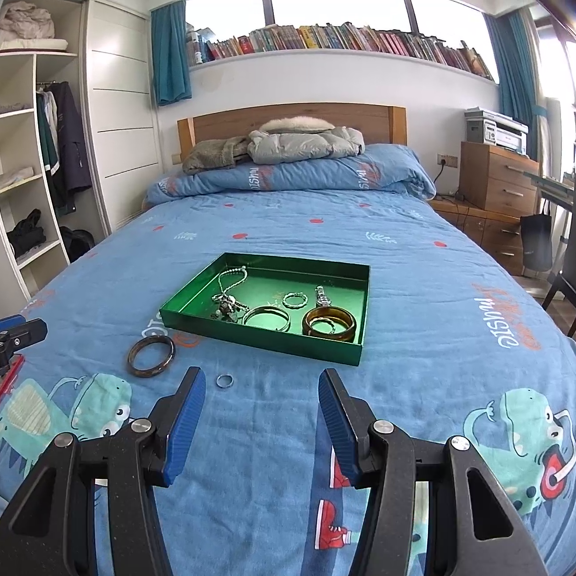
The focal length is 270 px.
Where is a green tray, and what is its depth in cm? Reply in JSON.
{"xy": [274, 277], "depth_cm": 52.1}
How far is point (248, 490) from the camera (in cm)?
20.8
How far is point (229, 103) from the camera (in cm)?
152.0
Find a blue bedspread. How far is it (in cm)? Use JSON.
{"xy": [461, 355], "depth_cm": 29.9}
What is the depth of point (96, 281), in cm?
62.0
